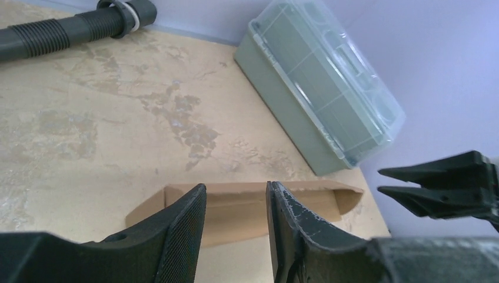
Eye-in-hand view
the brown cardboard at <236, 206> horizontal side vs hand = Left.
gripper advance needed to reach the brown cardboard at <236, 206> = 2 inches.
